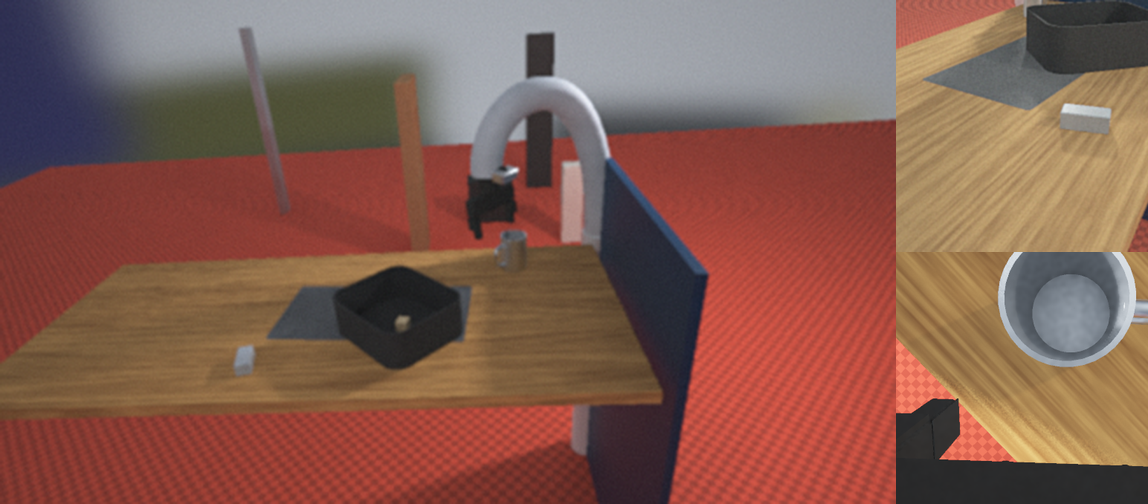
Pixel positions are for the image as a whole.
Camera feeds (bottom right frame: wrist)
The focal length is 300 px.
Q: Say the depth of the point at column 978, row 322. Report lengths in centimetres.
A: It's roughly 24.0 cm from the lens.
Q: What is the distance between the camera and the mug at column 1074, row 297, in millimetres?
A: Looks like 219 mm.
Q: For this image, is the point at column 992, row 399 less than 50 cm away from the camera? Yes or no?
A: Yes
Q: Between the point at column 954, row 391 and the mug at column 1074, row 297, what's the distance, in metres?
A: My estimate is 0.122 m.
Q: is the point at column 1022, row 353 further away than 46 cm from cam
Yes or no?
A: No
